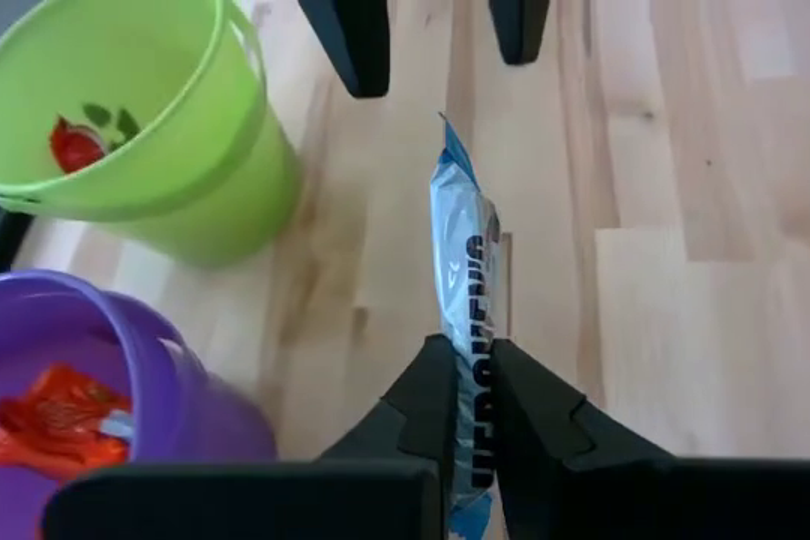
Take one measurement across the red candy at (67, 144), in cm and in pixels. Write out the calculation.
True span ≈ 2.5 cm
Opposite edges: (53, 152), (94, 131)
Span in the image = √((94 - 53)² + (152 - 131)²) = 46 px
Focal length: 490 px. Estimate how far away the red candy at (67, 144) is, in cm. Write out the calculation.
Depth = focal length × true span / span in the image = 490 × 2.5 / 46 = 26.6 cm
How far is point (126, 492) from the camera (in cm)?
3.5
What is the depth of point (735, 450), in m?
0.204
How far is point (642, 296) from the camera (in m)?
0.240
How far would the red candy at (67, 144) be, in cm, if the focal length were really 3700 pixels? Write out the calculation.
Depth = focal length × true span / span in the image = 3700 × 2.5 / 46 = 201.1 cm
